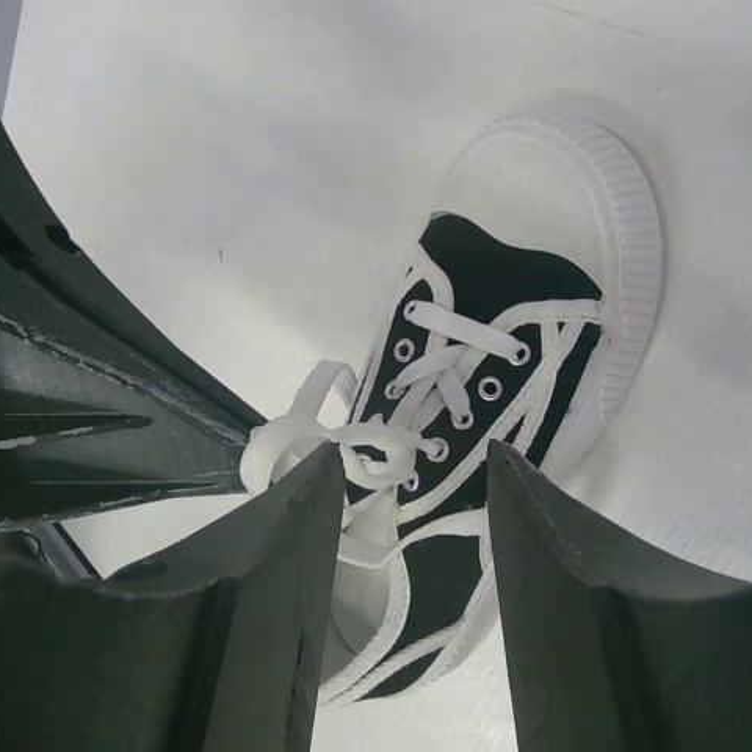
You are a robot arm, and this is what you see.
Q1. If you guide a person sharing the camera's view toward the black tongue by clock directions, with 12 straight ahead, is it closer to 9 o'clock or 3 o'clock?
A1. 3 o'clock

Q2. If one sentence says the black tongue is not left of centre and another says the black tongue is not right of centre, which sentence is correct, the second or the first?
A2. The first

